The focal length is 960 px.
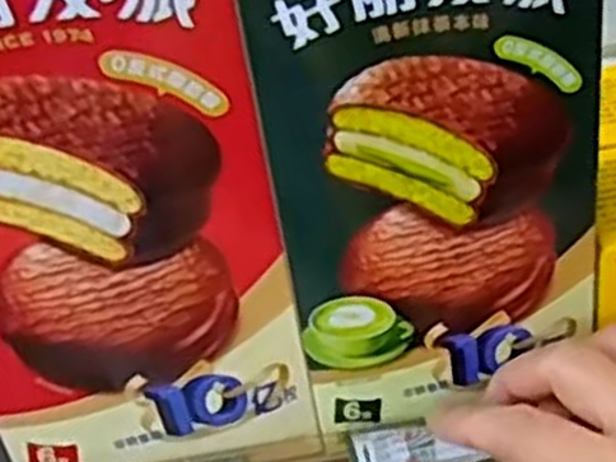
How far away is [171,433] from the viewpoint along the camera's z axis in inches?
15.09

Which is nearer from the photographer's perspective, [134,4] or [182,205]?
[134,4]

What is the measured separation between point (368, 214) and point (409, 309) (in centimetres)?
4.7

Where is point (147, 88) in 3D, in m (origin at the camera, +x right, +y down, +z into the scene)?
(-0.049, -0.044, 0.298)

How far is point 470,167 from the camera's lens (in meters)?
0.317

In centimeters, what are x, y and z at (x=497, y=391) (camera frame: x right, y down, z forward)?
(7.1, 6.0, 35.9)

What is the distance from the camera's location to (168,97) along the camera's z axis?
11.84 inches

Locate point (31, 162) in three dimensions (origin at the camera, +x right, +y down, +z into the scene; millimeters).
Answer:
(-85, -22, 310)

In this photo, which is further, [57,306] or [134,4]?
[57,306]

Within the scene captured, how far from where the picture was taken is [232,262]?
0.341 metres

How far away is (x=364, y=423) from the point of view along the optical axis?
0.387 m

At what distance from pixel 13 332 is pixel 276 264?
92 mm

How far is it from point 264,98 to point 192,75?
23 millimetres

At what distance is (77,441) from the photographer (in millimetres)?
386

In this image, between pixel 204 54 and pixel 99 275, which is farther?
pixel 99 275

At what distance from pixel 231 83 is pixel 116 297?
0.090 m

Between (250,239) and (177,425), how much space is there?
8.9cm

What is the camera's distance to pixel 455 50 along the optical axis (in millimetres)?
291

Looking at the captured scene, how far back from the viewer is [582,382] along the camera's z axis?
1.090 ft

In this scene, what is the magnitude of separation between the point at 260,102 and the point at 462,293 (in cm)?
10.5

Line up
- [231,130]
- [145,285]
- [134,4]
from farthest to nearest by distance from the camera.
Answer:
1. [145,285]
2. [231,130]
3. [134,4]

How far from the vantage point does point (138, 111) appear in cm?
30.2

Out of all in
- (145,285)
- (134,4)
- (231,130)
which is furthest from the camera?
(145,285)
